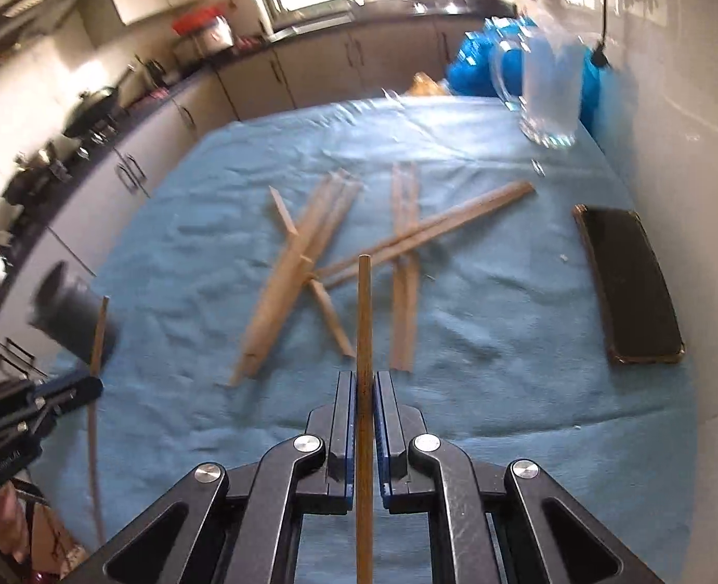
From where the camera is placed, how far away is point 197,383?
0.237 m

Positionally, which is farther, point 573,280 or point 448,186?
point 448,186

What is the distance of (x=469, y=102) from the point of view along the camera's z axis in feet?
1.422

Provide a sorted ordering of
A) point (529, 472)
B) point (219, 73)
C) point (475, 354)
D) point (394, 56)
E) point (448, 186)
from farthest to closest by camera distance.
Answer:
point (219, 73) → point (394, 56) → point (448, 186) → point (475, 354) → point (529, 472)

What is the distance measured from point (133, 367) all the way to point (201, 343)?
93 millimetres

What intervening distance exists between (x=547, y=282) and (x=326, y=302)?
7.23 inches

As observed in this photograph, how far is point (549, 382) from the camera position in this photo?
7.25 inches

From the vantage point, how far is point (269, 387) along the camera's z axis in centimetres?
22.5

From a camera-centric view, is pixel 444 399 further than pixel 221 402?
No

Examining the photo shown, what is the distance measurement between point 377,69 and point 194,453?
1.495 metres

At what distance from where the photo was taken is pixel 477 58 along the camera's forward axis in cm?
52.9

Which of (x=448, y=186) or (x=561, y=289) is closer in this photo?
(x=561, y=289)

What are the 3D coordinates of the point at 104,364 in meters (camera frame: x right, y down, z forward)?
(-0.288, 0.080, 0.270)

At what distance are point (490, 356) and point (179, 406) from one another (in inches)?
9.85

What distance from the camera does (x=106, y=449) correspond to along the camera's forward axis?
0.678ft

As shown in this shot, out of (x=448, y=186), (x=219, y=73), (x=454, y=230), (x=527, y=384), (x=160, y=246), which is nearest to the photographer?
(x=527, y=384)

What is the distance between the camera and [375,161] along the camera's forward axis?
1.206 feet

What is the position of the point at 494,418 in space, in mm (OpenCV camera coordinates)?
(87, 81, 181)

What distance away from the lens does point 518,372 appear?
194 mm

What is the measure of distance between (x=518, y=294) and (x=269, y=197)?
0.299 m

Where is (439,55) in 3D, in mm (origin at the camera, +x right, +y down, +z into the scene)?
(340, -1004, 1051)

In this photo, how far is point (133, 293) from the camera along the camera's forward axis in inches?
12.80

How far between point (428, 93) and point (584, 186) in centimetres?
56.9
